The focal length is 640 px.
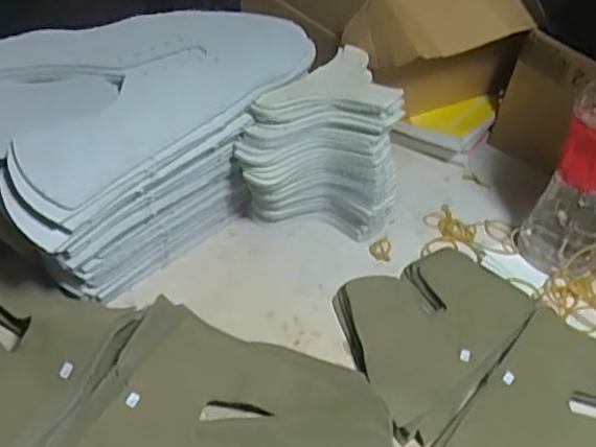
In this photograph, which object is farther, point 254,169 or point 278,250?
point 278,250

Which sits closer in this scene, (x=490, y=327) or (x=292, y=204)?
(x=490, y=327)

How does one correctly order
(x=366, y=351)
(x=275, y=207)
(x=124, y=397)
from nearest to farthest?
(x=124, y=397), (x=366, y=351), (x=275, y=207)

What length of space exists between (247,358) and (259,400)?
0.096ft

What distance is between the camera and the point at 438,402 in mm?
381

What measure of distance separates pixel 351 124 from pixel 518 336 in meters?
0.184

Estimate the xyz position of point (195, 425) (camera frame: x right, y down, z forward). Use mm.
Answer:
(-57, 112, 353)

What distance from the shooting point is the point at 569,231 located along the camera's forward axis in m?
0.477

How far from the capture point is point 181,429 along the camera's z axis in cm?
34.9

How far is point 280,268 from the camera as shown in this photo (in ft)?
1.568

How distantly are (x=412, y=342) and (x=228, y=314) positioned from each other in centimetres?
12.5

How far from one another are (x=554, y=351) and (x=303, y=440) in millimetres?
179

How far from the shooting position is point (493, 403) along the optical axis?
0.383 meters

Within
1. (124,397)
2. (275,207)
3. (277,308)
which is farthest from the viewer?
(275,207)

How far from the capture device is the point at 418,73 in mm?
543

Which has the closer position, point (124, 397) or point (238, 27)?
point (124, 397)

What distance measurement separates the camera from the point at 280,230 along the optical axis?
0.511 metres

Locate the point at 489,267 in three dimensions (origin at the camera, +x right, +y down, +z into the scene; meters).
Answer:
(0.147, 0.034, 0.488)

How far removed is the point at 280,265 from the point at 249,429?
0.151 meters

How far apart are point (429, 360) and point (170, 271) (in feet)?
0.637

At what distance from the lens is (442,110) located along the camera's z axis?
2.043 ft

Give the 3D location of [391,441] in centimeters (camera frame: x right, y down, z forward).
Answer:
(5.2, 12.0, 35.2)

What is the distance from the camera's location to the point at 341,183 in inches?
19.06
